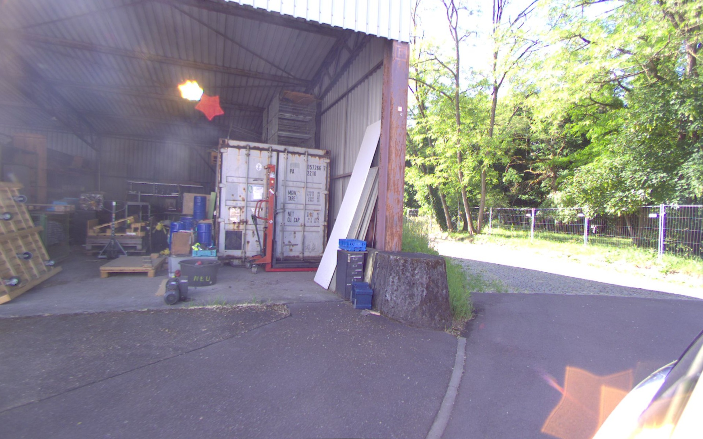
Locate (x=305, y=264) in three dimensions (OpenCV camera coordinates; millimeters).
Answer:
(-853, 970, 7498)

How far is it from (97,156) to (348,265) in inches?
631

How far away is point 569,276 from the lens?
9.05m

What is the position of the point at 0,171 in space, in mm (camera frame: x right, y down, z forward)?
(-8514, -1047, 8948)

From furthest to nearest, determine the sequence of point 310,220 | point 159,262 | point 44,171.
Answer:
point 44,171, point 310,220, point 159,262

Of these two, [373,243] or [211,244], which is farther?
[211,244]

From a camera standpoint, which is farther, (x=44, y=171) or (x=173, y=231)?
(x=44, y=171)

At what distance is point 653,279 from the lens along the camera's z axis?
364 inches

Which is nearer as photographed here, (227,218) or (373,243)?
(373,243)

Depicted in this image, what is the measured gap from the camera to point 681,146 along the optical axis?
12209 mm

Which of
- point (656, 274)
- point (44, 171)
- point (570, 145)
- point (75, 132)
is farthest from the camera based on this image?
point (570, 145)

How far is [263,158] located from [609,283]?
27.0 ft

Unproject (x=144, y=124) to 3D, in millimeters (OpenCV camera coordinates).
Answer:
(-8600, -3736, 15451)

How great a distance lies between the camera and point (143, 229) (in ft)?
29.4

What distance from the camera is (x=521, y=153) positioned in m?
46.6

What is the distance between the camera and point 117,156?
1671cm

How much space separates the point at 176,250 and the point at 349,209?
316 cm

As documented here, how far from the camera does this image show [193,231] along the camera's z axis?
6.82m

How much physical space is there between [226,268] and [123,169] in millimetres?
12748

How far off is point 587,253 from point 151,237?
1502 cm

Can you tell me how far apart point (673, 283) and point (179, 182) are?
17760 mm

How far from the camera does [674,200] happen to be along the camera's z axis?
1160cm

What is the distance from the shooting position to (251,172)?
7763 millimetres
